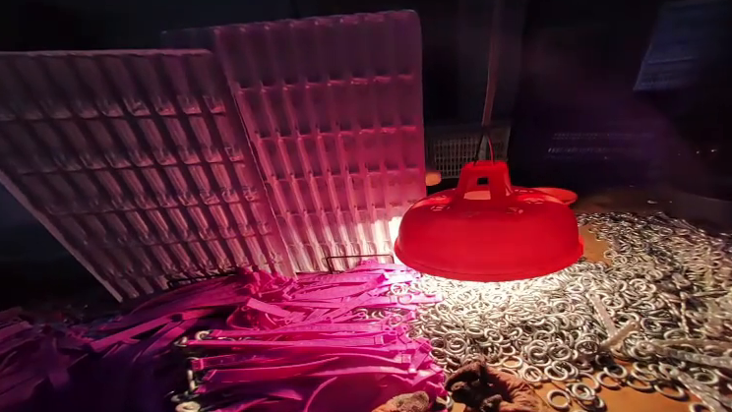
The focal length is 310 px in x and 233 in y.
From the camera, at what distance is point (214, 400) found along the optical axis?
0.331 metres

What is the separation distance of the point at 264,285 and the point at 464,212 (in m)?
0.471

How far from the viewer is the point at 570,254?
1.175 ft

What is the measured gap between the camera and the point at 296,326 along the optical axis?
1.467ft

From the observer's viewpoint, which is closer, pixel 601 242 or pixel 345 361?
pixel 345 361

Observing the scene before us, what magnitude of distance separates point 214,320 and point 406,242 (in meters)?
0.452

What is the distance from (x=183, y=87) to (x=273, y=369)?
53.1cm

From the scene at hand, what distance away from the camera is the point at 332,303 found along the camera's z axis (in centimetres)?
55.1

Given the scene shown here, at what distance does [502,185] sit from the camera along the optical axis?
401 mm

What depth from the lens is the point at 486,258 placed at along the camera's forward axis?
34.7cm

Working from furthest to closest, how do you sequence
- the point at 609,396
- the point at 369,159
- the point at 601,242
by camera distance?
the point at 601,242 > the point at 369,159 > the point at 609,396

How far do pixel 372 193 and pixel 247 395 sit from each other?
0.459 m

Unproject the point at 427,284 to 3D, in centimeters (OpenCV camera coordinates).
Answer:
(11.8, 20.0, 56.0)

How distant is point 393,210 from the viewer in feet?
2.005

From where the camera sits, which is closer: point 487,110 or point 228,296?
point 487,110

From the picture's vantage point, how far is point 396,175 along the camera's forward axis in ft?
1.939

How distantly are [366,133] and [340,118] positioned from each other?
0.161 feet

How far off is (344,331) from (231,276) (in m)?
0.342

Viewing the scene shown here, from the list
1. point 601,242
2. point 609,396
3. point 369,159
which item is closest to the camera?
point 609,396

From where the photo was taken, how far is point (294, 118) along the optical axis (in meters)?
0.556

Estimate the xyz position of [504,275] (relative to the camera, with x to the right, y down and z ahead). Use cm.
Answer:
(16.5, 10.8, 33.9)

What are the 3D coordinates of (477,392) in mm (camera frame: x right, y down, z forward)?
(110, 244, 249)

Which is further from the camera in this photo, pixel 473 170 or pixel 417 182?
pixel 417 182
